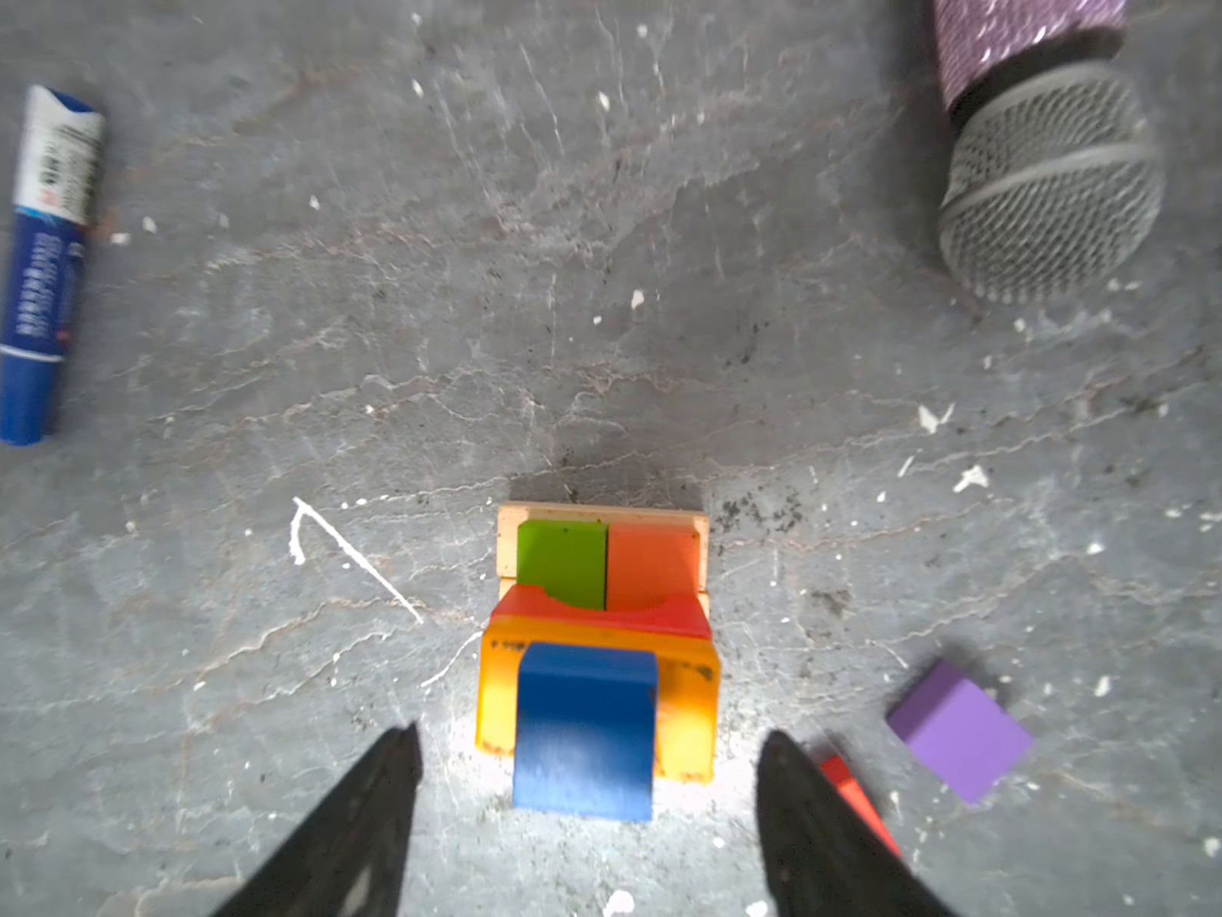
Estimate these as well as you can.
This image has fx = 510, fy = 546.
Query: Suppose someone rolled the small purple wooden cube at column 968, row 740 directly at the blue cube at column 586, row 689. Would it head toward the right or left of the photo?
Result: left
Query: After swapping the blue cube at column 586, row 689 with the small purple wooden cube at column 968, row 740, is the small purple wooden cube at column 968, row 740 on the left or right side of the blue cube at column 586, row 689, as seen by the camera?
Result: left
